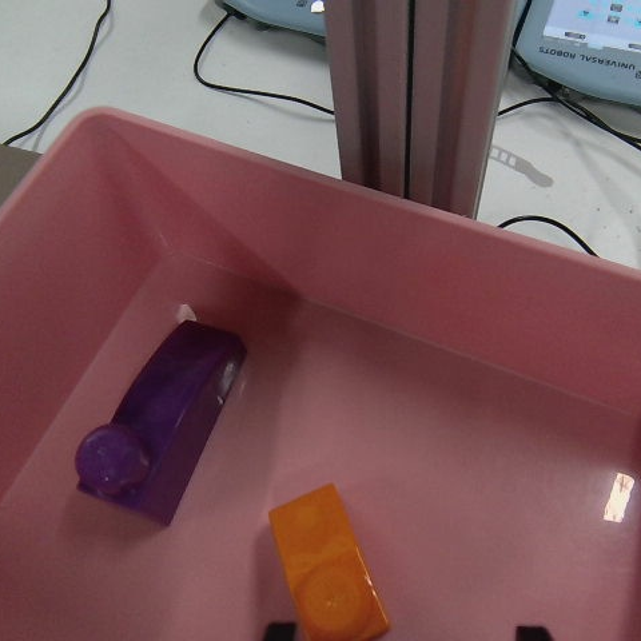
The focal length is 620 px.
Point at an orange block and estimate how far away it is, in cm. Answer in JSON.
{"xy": [329, 580], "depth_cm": 21.9}
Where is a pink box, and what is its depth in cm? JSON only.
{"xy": [482, 381], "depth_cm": 31.1}
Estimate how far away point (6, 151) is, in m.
0.41
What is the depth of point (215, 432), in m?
0.31
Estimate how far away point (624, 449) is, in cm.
29.2
